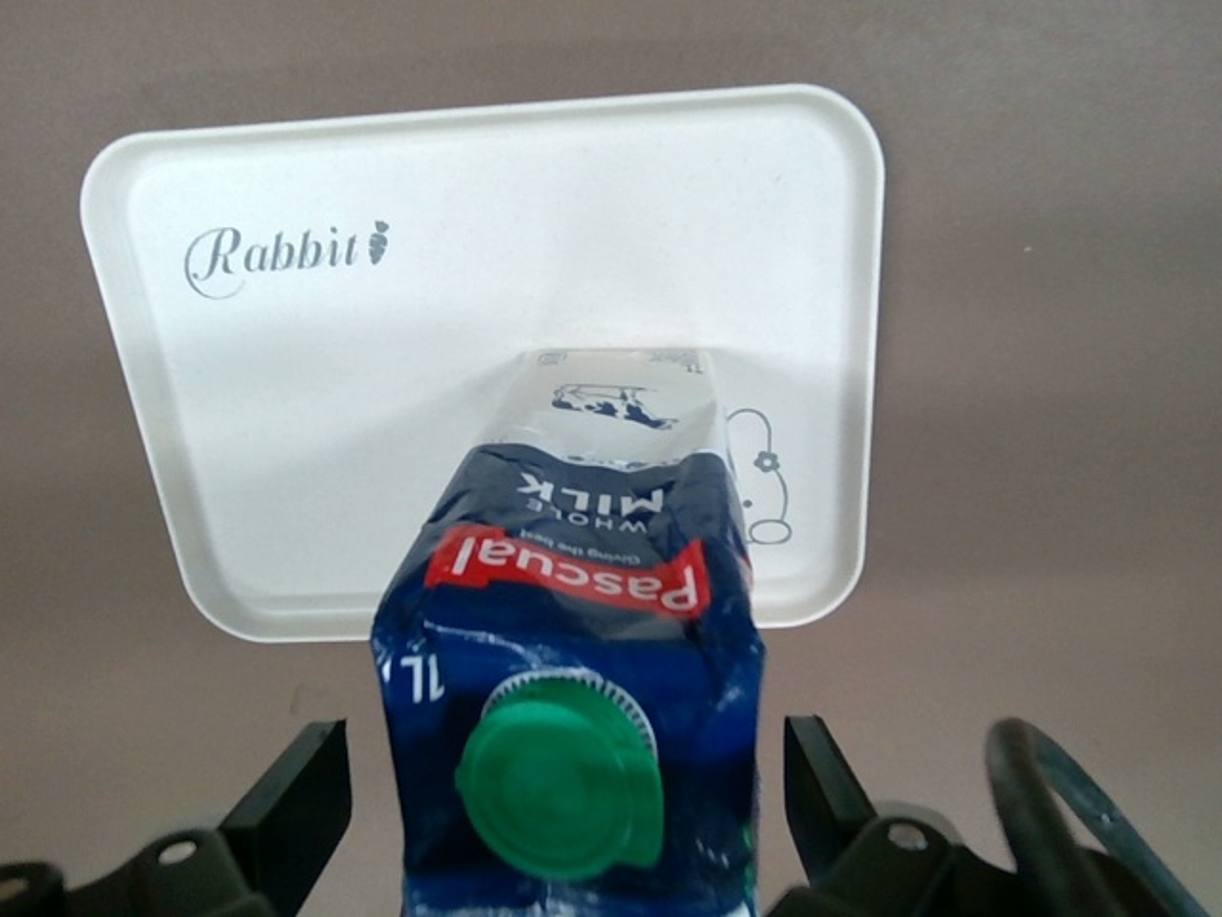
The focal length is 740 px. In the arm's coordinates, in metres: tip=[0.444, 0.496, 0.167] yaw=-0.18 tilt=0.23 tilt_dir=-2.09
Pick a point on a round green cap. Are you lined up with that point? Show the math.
Round green cap: at (558, 778)
Going straight down, the gripper lands at: (567, 730)
Offset right in the image ≈ 0.005 m
Offset up in the image ≈ 0.024 m (as if seen from straight overhead; perspective puts the point's pixel below the landing spot)
Image right, in the arm's axes = (cos(yaw), sin(yaw)) = (cos(-0.18), sin(-0.18)) = (0.984, -0.179)
Image up, in the arm's axes = (-sin(yaw), cos(yaw)) = (0.179, 0.984)
Move = offset right * image right + offset up * image up = 0.005 * (0.984, -0.179) + 0.024 * (0.179, 0.984) = (0.009, 0.023) m
Target = tip + move = (0.444, 0.496) + (0.009, 0.023) = (0.453, 0.519) m
Length of the move = sqrt(0.009^2 + 0.023^2) = 0.025 m
Lined up (within 0.02 m)? 0.025 >= 0.02, so no
